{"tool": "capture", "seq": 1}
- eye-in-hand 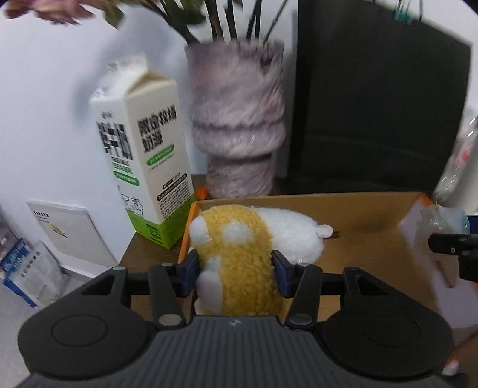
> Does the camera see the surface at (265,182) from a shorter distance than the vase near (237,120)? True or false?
False.
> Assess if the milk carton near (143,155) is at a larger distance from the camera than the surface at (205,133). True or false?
False.
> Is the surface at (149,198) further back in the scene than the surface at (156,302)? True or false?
True.
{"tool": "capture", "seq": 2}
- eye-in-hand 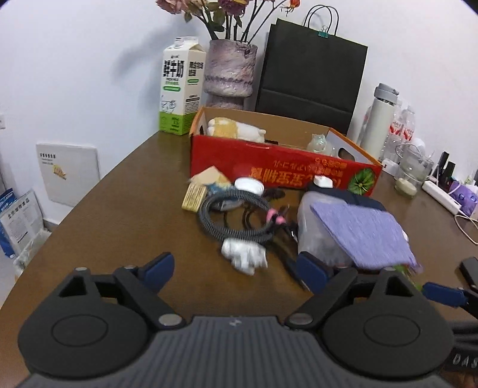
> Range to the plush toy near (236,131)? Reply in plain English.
It's roughly 40.9 cm from the lens.
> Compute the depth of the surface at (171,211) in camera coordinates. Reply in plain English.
Its depth is about 26.2 cm.
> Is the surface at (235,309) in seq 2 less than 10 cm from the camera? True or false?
False.
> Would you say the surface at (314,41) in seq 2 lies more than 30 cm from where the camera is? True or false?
True.
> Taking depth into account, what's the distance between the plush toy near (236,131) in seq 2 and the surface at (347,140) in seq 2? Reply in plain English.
About 25.0 cm, straight-line.
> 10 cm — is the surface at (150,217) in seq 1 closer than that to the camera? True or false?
False.
